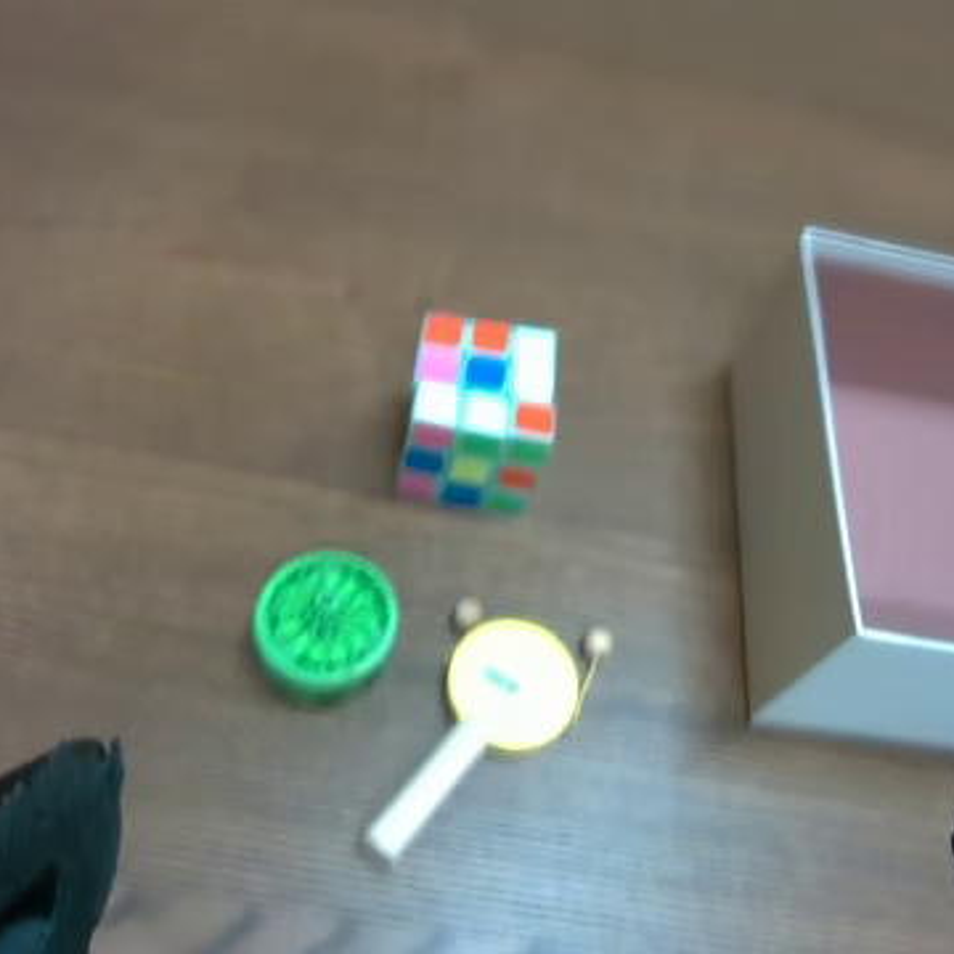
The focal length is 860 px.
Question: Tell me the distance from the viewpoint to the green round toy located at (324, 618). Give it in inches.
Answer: 12 inches

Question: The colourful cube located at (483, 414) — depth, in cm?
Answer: 33 centimeters

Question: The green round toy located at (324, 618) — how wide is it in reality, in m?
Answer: 0.05 meters

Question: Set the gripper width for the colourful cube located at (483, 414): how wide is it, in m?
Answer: 0.06 meters

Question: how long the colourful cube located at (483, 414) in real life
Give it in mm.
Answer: 79 millimeters

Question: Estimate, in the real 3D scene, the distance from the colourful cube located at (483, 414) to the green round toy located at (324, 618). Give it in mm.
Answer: 96 millimeters

